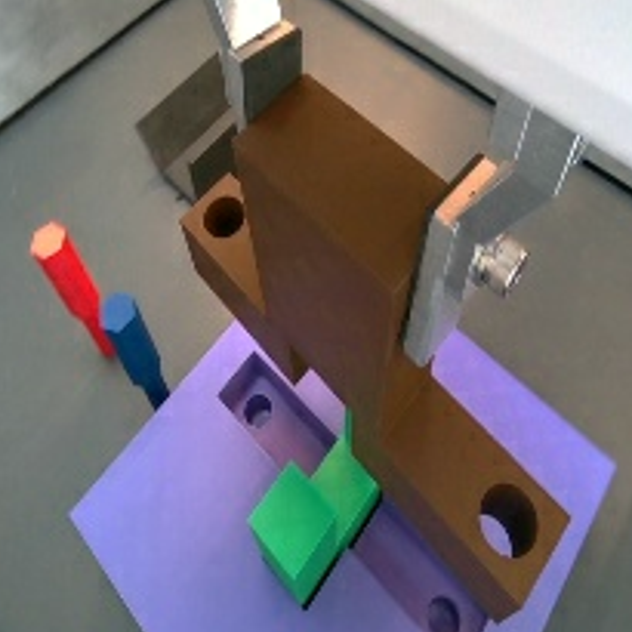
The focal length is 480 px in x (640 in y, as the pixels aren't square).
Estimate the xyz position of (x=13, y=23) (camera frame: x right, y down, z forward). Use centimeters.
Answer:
(-31.6, -22.9, 50.7)

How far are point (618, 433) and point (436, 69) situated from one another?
0.33 meters

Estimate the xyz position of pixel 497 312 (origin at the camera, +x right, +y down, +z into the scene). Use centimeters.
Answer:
(14.8, -0.2, 39.3)

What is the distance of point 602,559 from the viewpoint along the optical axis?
12.22 inches

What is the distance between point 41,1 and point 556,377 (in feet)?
1.90

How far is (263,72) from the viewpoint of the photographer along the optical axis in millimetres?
156

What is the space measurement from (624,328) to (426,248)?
337 mm

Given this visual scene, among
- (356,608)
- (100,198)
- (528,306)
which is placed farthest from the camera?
(100,198)

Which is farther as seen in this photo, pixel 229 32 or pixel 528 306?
pixel 528 306

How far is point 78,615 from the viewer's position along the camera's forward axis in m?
0.30

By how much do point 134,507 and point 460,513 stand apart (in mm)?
192

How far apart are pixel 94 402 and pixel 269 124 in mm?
280

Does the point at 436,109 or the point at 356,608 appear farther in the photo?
the point at 436,109

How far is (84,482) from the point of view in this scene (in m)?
0.34

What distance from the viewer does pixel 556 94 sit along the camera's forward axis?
0.07 m

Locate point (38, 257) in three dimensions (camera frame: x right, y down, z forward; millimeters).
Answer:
(-176, -28, 303)

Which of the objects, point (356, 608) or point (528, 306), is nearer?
point (356, 608)

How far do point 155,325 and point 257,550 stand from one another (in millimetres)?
189

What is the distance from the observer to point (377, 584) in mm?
258

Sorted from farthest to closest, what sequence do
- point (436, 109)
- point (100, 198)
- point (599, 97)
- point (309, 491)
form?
point (436, 109) → point (100, 198) → point (309, 491) → point (599, 97)

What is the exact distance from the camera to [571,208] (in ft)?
1.43

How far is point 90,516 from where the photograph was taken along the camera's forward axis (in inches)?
10.91

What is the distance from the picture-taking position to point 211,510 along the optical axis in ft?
0.91
